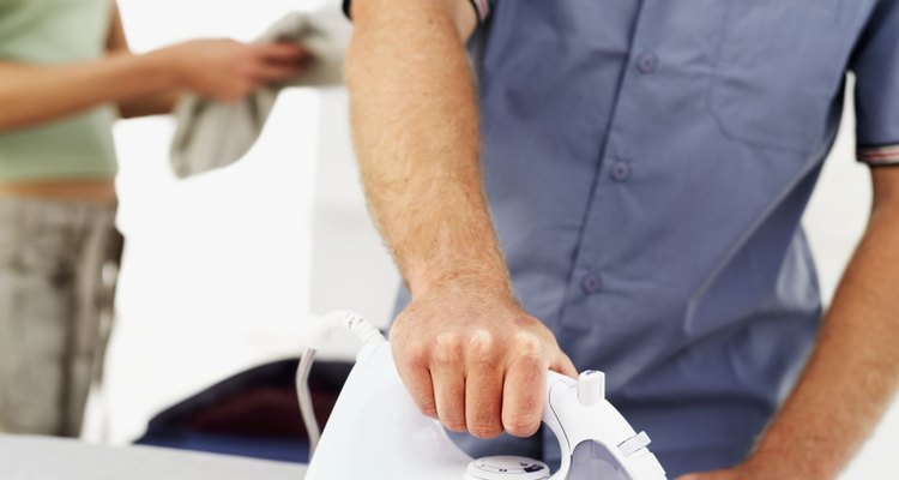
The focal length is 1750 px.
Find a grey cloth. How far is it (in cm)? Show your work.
Position in the image: (251, 114)
Endpoints: (173, 168), (345, 18)
Span in pixels = √((345 - 173)² + (168 - 18)²) = 228 px
Physical span ≈ 30.7 cm
Depth = focal length × physical span / span in pixels = 1750 × 30.7 / 228 = 235.6 cm
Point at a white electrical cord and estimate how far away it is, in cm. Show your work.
Position in the image: (309, 357)
Endpoints: (309, 459), (350, 312)
Span in pixels = √((350 - 309)² + (459 - 312)²) = 153 px
Physical span ≈ 11.3 cm
Depth = focal length × physical span / span in pixels = 1750 × 11.3 / 153 = 129.2 cm
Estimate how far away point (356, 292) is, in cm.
297.8
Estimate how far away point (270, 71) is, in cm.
231.3
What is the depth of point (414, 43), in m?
1.432
